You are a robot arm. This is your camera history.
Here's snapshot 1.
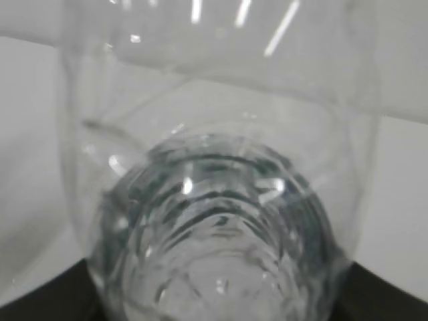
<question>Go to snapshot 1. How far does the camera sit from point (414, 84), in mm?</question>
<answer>The camera's distance to point (414, 84) comes out to 419 mm.</answer>
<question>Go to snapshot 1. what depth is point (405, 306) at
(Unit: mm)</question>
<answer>The distance between the lens and point (405, 306) is 61 mm.</answer>
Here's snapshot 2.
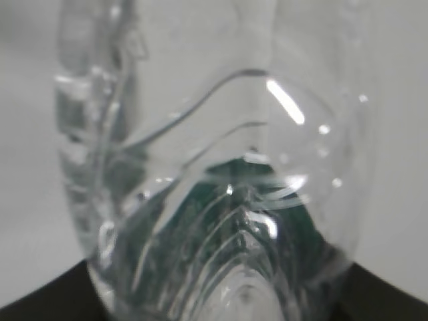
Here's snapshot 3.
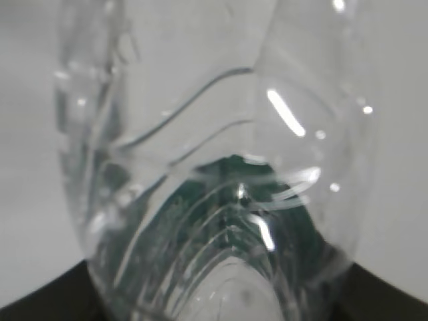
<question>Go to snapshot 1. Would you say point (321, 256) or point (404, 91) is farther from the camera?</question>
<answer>Comparing point (321, 256) with point (404, 91), the object at greater depth is point (404, 91).</answer>
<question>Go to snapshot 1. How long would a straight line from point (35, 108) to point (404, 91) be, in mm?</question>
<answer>The 3D distance between point (35, 108) and point (404, 91) comes to 484 mm.</answer>
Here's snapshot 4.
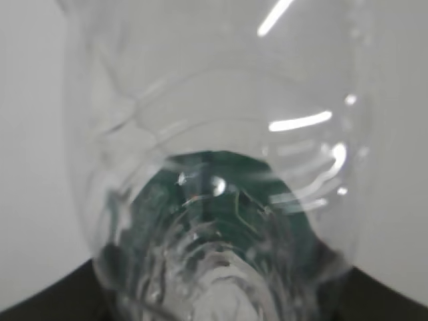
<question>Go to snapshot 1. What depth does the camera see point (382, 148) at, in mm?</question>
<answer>Relative to the camera, point (382, 148) sits at a depth of 414 mm.</answer>
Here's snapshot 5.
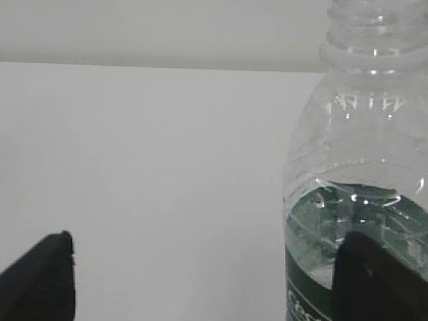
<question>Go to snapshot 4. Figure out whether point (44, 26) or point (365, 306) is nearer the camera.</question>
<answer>Weighing point (365, 306) against point (44, 26) for camera distance, the nearer is point (365, 306).</answer>
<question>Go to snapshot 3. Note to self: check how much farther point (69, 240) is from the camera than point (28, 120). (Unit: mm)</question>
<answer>Relative to point (28, 120), point (69, 240) is further back by 70 mm.</answer>
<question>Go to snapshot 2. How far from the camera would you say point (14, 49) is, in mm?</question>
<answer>Point (14, 49) is at a depth of 231 mm.</answer>
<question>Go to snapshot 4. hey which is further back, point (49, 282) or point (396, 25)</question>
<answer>Of point (49, 282) and point (396, 25), the more remote from the camera is point (396, 25).</answer>
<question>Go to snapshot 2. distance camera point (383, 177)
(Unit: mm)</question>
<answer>Seen from the camera, point (383, 177) lies at a depth of 369 mm.</answer>
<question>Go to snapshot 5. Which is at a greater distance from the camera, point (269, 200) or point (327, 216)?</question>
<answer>Out of point (269, 200) and point (327, 216), the one further from the camera is point (269, 200).</answer>
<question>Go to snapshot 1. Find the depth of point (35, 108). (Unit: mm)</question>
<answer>Along the camera's viewing axis, point (35, 108) is 438 mm out.</answer>
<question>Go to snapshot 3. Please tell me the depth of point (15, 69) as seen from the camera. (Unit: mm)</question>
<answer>From where the picture was taken, point (15, 69) is about 189 mm away.</answer>
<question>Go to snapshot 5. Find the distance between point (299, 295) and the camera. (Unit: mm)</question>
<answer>Point (299, 295) sits 192 mm from the camera.</answer>
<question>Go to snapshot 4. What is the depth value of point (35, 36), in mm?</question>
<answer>As far as I can tell, point (35, 36) is 376 mm from the camera.</answer>
